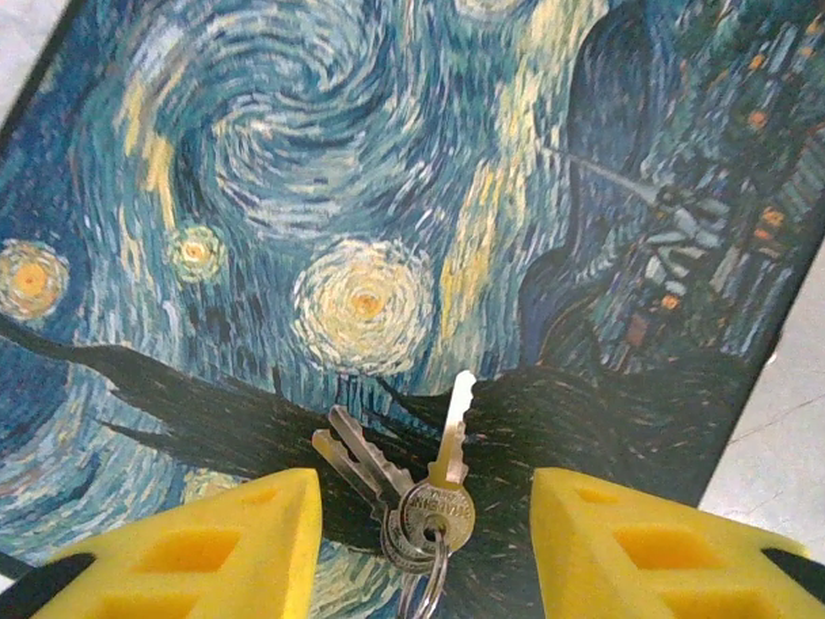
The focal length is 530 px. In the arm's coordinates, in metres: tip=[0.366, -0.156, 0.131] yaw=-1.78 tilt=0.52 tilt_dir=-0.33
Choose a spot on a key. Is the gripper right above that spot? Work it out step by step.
Key: at (437, 502)
Where the gripper would land: (416, 457)
Gap right in the picture ≈ 0.004 m
Gap up in the picture ≈ -0.008 m
Picture right, in the arm's axes = (cos(yaw), sin(yaw)) = (cos(-1.78), sin(-1.78)) = (-0.208, -0.978)
Picture up, in the arm's axes = (-sin(yaw), cos(yaw)) = (0.978, -0.208)
Move = gap right * picture right + gap up * picture up = 0.004 * (-0.208, -0.978) + (-0.008) * (0.978, -0.208) = (-0.009, -0.002) m
Goal = tip + move = (0.366, -0.156) + (-0.009, -0.002) = (0.357, -0.158) m
Length of the move = sqrt((-0.009)^2 + (-0.002)^2) = 0.009 m
Lined up (within 0.02 m)? 0.009 < 0.02, so yes
